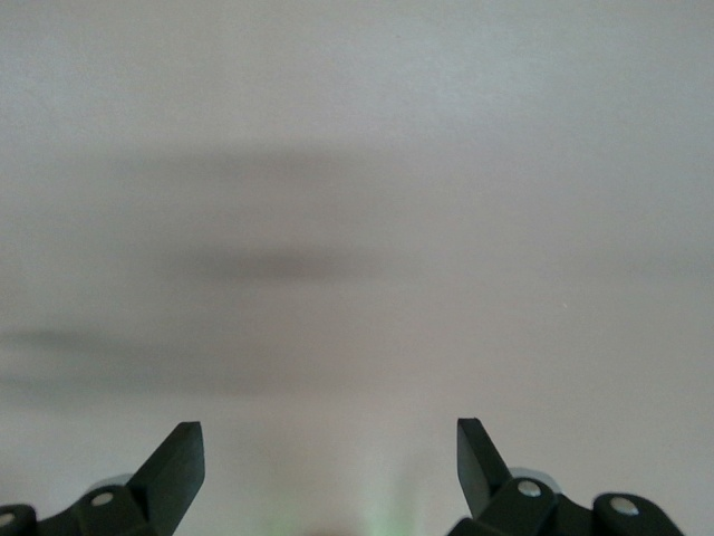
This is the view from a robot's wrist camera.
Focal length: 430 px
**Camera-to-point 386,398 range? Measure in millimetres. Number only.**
544

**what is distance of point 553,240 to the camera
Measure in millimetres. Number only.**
471

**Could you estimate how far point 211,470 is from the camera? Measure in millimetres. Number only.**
587

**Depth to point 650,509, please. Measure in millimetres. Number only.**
93

